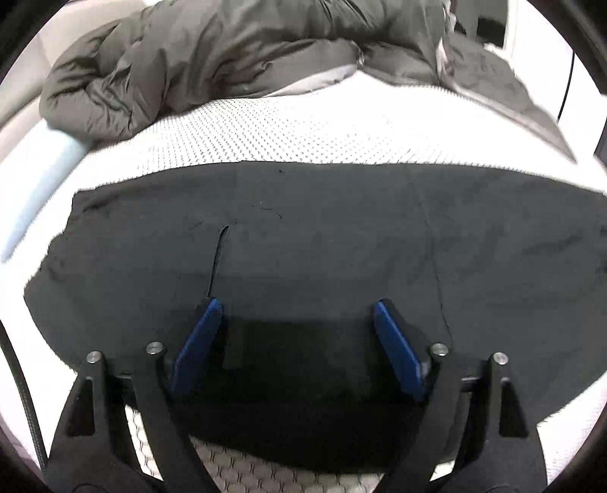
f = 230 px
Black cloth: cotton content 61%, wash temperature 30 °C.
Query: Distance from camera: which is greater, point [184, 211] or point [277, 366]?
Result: point [184, 211]
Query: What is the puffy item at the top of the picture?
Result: a grey-olive padded jacket or duvet
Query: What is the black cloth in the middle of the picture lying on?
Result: The black cloth is lying on a white textured surface.
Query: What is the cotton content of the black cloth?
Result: 61%
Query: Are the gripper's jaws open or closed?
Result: open
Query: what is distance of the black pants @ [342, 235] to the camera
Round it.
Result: 6 inches
